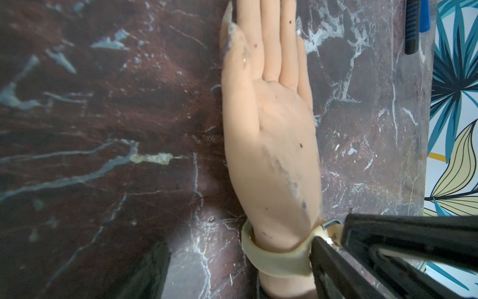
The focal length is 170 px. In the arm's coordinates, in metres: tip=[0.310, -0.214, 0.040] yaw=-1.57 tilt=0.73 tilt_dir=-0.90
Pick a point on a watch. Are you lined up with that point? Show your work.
Watch: at (276, 261)
Where the gripper would land, going straight down: (217, 225)
Gap right in the image ≈ 0.019 m
Gap up in the image ≈ -0.010 m
Image right, in the arm's axes = (cos(yaw), sin(yaw)) = (cos(-1.57), sin(-1.57)) = (0.001, -1.000)
Image up, in the arm's axes = (-sin(yaw), cos(yaw)) = (1.000, 0.001)
Move = gap right × image right + gap up × image up = 0.019 × (0.001, -1.000) + (-0.010) × (1.000, 0.001) = (-0.010, -0.019) m
Target = tip + move = (0.310, -0.214) + (-0.010, -0.019) = (0.300, -0.233) m
Distance to move = √((-0.010)² + (-0.019)²) = 0.021 m
Lined up (within 0.02 m)? 0.021 ≥ 0.02, so no
